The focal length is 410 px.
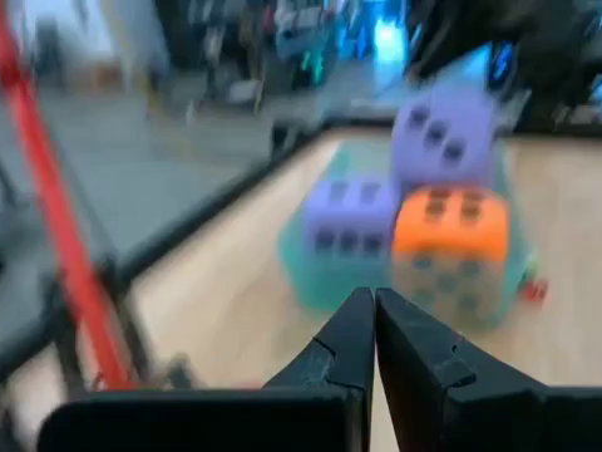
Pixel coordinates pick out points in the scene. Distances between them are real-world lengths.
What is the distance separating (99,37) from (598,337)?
20.554ft

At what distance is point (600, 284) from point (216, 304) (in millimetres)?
328

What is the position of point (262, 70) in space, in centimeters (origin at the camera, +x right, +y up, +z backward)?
(-42.0, 173.9, -462.2)

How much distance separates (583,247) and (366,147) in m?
0.366

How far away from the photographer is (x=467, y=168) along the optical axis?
1.027 ft

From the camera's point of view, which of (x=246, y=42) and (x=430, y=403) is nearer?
(x=430, y=403)

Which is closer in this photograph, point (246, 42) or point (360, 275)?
point (360, 275)

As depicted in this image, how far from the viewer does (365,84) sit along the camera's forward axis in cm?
468.2

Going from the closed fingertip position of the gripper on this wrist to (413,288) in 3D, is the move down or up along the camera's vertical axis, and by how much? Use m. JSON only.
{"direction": "down", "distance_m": 0.025}

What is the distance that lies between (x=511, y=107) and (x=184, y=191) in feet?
7.593

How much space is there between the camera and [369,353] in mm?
69

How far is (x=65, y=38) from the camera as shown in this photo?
5.354 metres

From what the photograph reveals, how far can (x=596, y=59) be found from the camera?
0.818 m

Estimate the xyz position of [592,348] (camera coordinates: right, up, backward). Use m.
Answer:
(0.204, -0.085, -0.265)

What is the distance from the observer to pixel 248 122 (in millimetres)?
4006

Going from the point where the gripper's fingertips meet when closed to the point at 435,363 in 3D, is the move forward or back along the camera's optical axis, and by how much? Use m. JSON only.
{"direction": "back", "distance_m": 0.045}

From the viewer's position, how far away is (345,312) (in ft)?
0.290

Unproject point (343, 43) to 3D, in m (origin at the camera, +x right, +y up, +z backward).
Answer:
(0.552, 2.365, -5.246)

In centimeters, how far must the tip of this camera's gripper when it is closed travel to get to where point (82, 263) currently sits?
13.7

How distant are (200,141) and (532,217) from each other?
137.74 inches

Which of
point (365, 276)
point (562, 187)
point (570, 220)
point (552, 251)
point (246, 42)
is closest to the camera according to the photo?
point (365, 276)

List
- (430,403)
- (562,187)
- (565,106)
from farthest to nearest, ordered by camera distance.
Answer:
(565,106), (562,187), (430,403)

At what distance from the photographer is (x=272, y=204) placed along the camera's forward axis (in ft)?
1.731

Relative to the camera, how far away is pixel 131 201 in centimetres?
266.8

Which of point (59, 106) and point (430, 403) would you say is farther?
point (59, 106)

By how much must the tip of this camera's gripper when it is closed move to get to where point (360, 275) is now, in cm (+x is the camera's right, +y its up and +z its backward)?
(2.6, -1.7, -19.3)

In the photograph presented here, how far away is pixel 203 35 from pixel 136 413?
16.149ft
